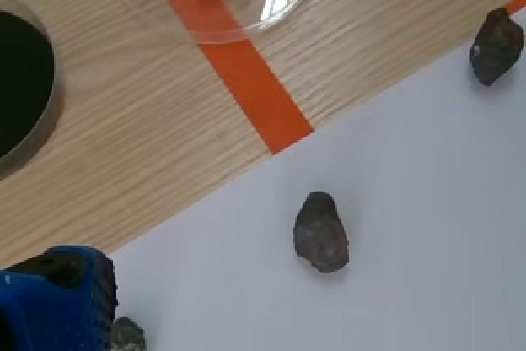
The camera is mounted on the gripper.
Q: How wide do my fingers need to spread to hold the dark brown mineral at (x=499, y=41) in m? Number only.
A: 0.018
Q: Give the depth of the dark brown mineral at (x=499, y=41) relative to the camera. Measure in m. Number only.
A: 0.256
